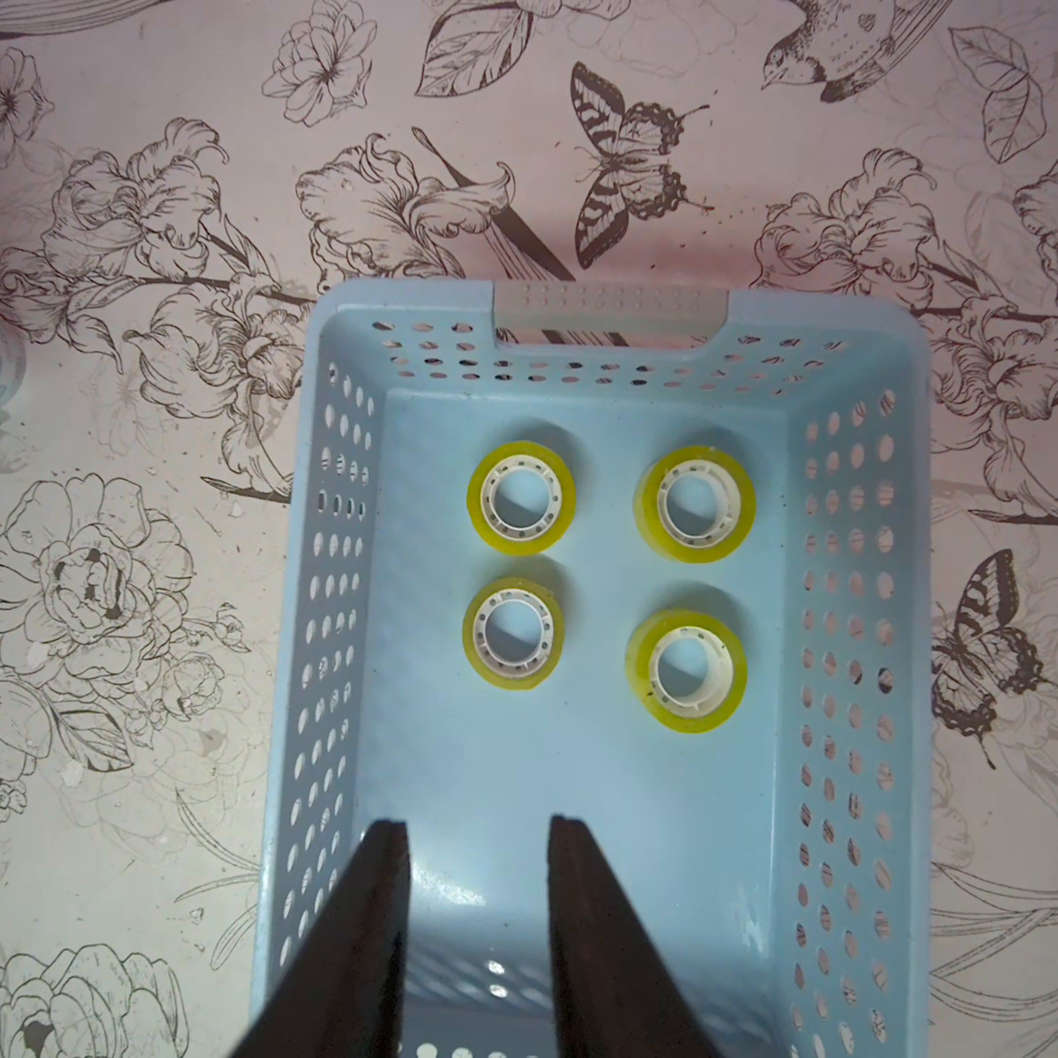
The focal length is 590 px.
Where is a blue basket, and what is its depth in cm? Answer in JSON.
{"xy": [758, 828], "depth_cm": 26.7}
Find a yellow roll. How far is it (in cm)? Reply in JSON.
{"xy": [699, 711], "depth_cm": 25.8}
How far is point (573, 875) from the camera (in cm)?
8.0
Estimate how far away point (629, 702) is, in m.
0.27
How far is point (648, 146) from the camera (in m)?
0.29
